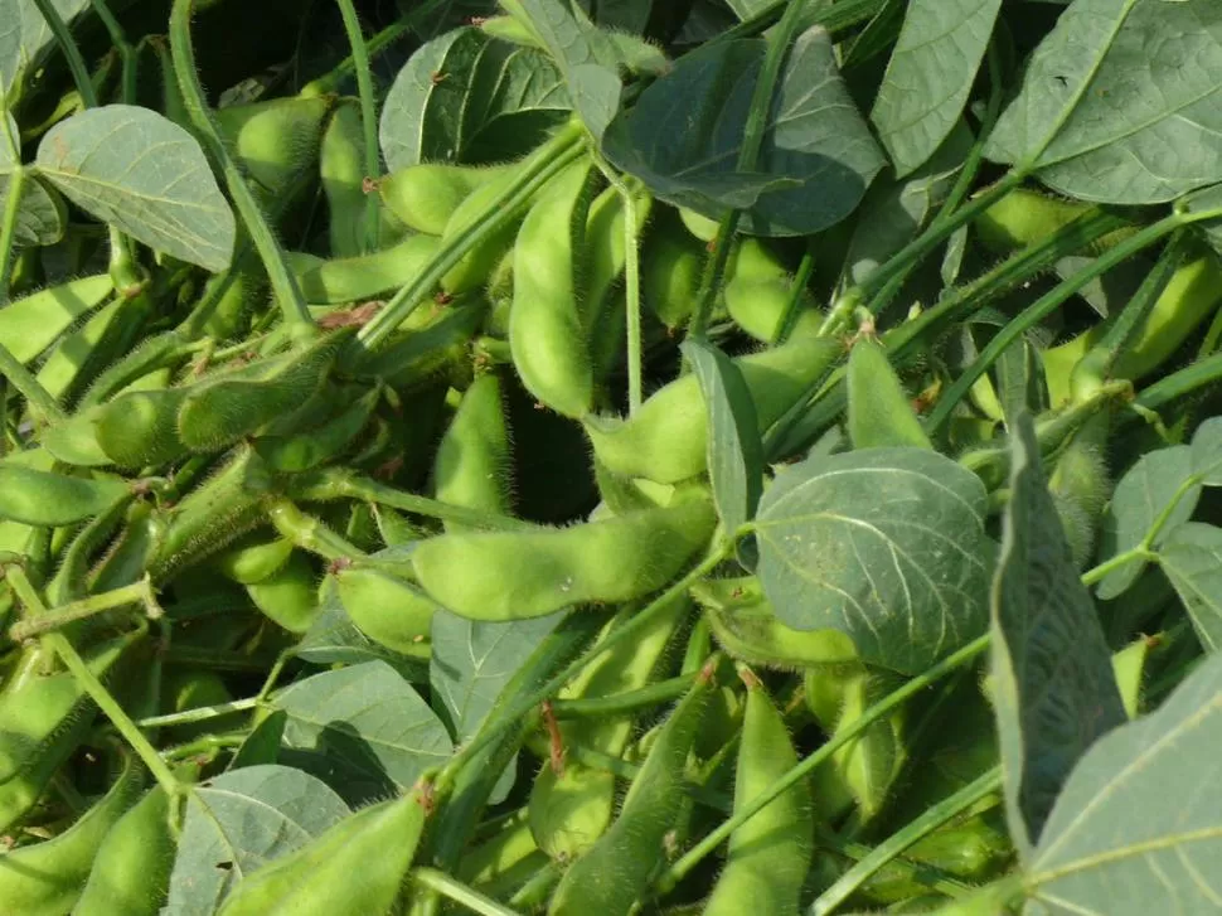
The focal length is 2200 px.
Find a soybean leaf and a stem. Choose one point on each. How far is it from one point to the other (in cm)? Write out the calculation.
Soybean leaf: pixel (1043, 650), depth: about 32.1 cm
Stem: pixel (818, 759), depth: about 37.3 cm
Gap across the image: about 3.6 cm
Depth gap = 37.3 - 32.1 = 5.2 cm
Distance = sqrt(gap across the image^2 + depth gap^2) = sqrt(3.6^2 + 5.2^2) = 6.3 cm
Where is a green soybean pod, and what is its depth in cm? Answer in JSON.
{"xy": [561, 563], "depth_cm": 39.2}
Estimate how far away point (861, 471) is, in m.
0.365
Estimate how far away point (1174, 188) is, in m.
0.448
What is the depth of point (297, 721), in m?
0.430
